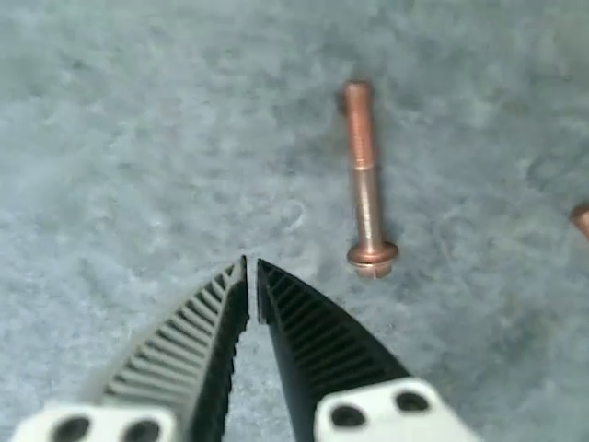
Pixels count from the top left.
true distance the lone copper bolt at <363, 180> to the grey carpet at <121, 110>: 8.7 cm.
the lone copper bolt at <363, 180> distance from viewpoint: 15.0 cm.
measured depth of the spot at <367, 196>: 15.2 cm.
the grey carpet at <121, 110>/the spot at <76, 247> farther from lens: The spot at <76, 247>.
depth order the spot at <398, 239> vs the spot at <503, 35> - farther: The spot at <398, 239>.
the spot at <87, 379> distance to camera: 19.5 cm.
